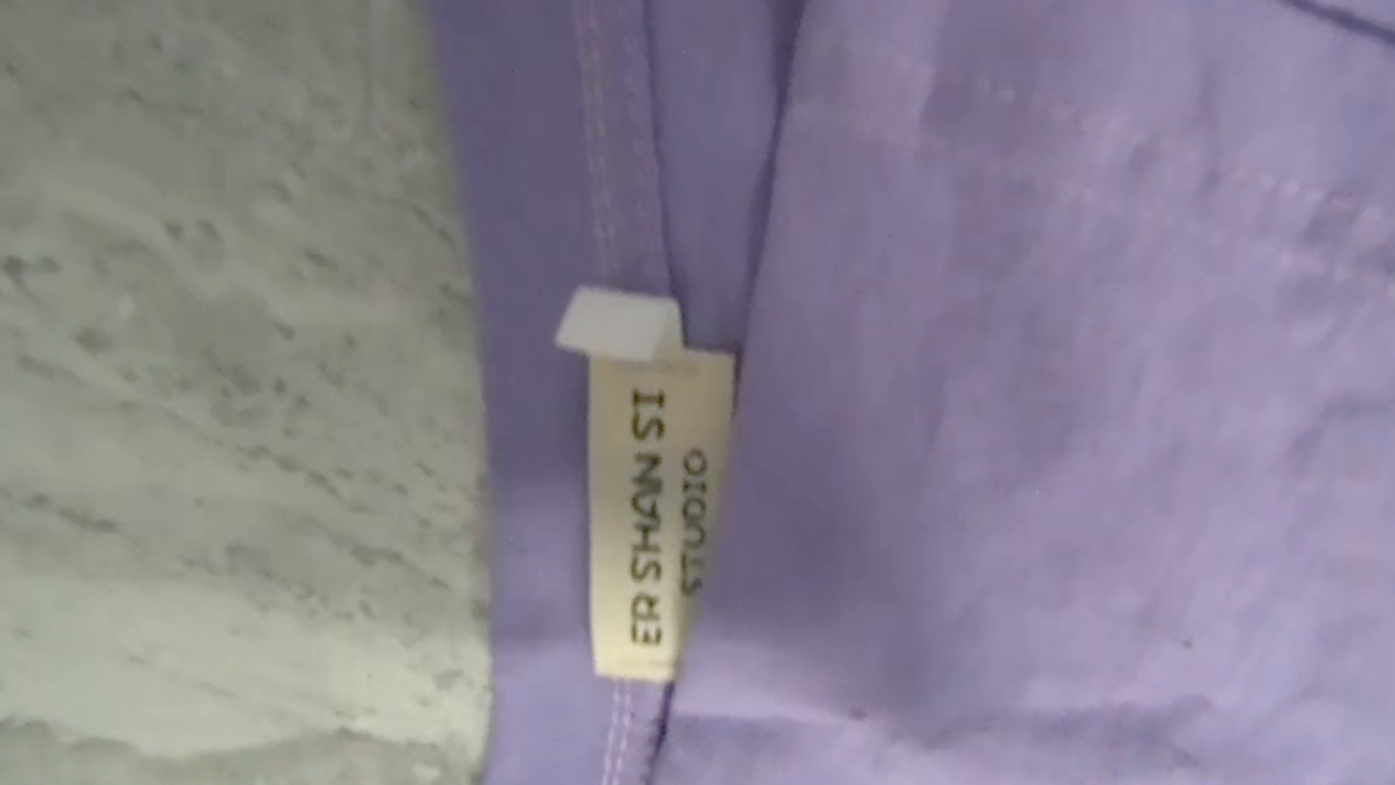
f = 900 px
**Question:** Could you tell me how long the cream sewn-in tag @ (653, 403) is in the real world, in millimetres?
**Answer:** Approximately 39 mm.

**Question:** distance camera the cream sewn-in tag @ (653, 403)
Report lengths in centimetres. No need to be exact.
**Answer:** 10 cm or so.

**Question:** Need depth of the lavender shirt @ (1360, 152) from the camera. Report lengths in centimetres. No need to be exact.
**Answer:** 9 cm or so.

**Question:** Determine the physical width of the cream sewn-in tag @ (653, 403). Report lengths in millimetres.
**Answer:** The cream sewn-in tag @ (653, 403): about 15 mm.

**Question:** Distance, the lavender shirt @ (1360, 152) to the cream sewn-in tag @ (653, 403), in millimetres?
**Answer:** Somewhere around 77 mm.

